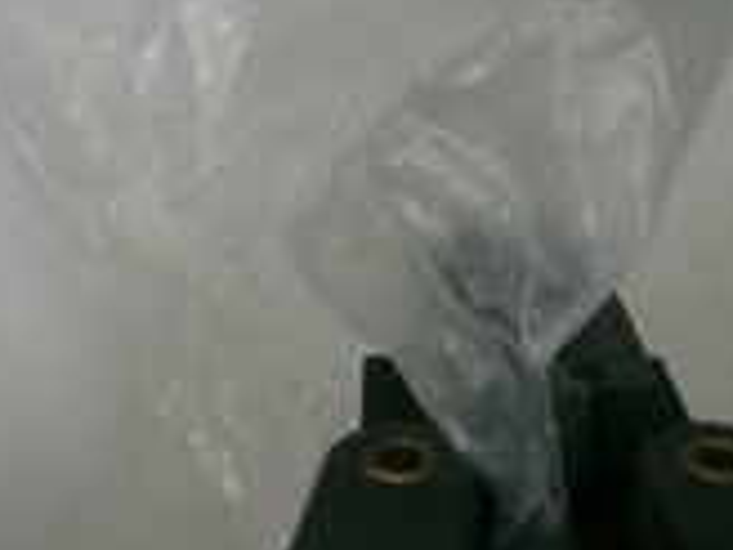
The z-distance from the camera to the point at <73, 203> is 20.7 cm.
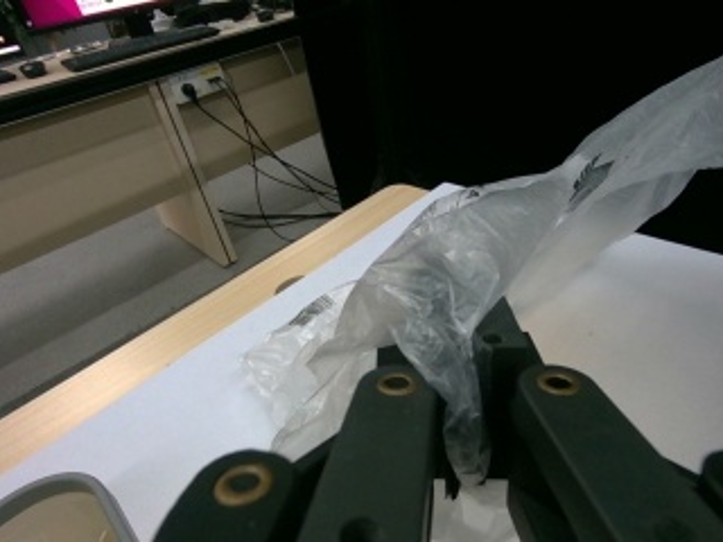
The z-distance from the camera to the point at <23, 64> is 149.6 cm.
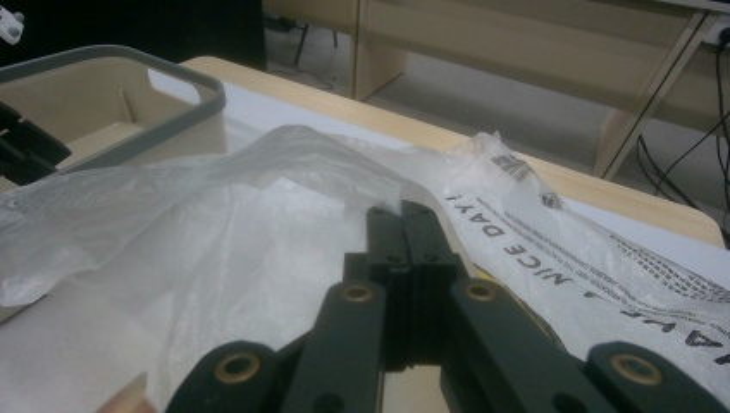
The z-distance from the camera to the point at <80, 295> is 27.1 cm.
